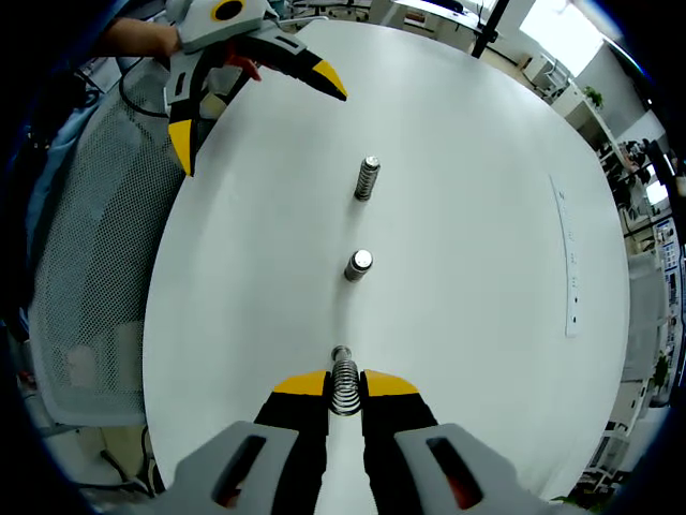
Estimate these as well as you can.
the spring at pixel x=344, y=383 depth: 10.4 centimetres
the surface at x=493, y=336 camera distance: 20.4 centimetres
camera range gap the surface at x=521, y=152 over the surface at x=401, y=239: 5.7 centimetres
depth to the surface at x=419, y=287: 20.8 centimetres
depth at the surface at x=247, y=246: 20.1 centimetres
